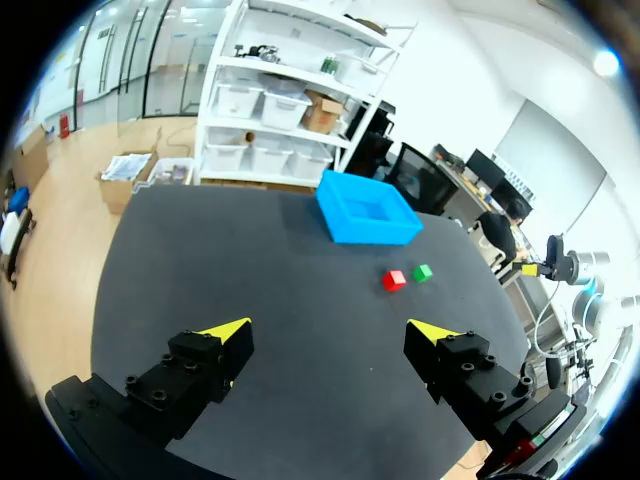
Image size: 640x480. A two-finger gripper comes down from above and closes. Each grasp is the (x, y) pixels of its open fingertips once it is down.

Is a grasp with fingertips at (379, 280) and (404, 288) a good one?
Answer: Yes

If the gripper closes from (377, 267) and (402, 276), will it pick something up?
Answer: No

